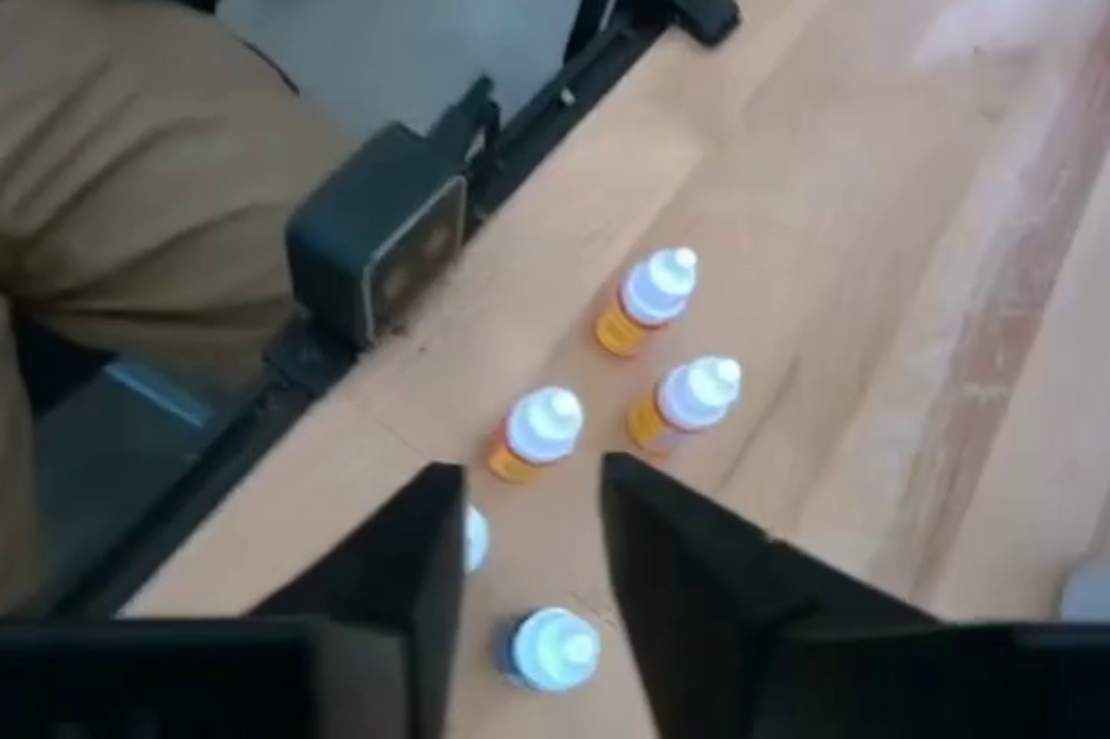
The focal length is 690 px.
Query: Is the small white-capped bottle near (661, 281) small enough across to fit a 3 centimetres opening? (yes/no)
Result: yes
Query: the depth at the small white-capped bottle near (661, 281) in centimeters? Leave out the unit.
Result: 18.8
